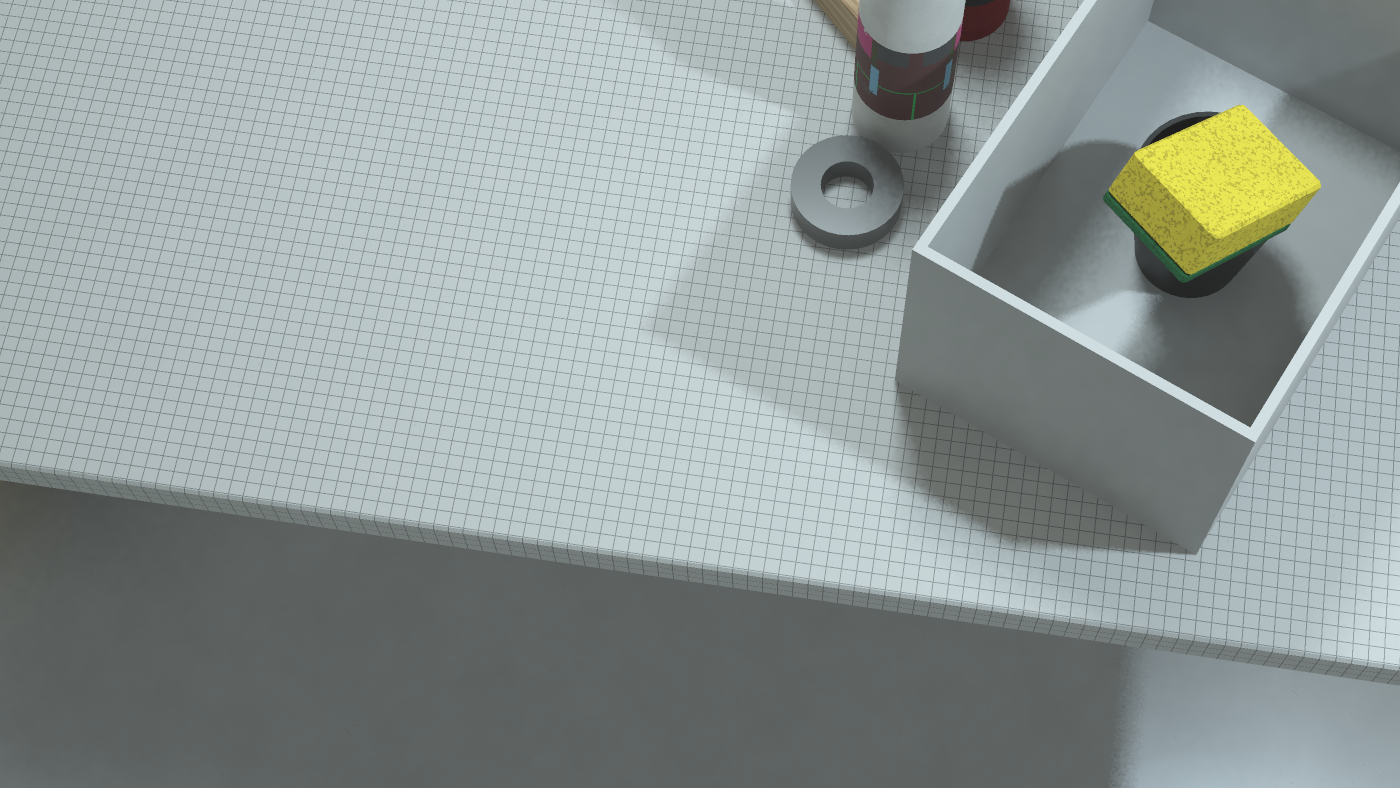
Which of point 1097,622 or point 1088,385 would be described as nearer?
point 1088,385

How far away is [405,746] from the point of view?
1.90m

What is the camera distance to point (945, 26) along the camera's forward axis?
129.3cm

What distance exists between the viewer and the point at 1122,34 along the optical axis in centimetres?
138.7

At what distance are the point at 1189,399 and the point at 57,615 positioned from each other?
1134 mm

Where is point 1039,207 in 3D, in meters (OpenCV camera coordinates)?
(0.205, -0.113, 1.394)

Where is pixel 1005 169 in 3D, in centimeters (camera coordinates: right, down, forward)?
(17.0, -12.5, 128.0)

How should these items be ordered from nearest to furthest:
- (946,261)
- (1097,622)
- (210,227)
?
(946,261), (1097,622), (210,227)

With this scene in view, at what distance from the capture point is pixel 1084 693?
75.00 inches

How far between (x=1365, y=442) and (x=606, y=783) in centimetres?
77.6

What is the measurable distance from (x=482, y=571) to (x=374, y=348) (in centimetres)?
61.5

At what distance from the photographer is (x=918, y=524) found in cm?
131.9

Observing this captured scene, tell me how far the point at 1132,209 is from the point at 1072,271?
145mm

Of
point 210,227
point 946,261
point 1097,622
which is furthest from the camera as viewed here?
point 210,227

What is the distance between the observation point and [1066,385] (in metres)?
1.23

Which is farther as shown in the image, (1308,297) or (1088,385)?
(1308,297)

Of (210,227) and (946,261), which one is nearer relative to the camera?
(946,261)

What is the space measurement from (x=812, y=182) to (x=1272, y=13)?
289mm

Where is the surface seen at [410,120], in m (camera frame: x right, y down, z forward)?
(-0.180, -0.170, 1.432)

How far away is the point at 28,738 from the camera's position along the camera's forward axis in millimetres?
1912

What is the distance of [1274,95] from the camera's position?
4.662 ft

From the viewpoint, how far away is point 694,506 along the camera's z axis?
1.33 meters

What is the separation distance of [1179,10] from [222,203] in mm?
599
